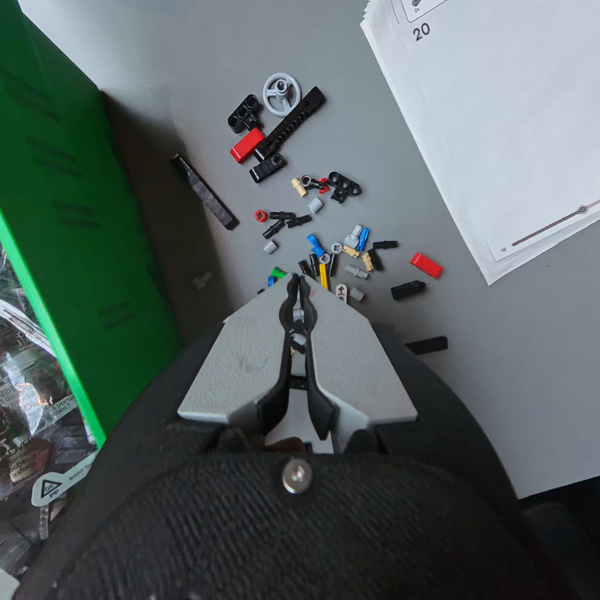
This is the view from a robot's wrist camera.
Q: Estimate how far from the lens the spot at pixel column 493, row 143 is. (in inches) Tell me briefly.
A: It's 6.5 in away.
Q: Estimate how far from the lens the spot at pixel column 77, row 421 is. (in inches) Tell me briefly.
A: That's 5.3 in.
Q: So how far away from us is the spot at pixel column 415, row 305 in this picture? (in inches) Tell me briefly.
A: 7.5 in.
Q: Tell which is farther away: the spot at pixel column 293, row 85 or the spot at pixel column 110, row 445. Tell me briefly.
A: The spot at pixel column 293, row 85 is the more distant one.
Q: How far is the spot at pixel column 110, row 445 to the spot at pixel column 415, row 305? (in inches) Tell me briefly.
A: ~7.4 in
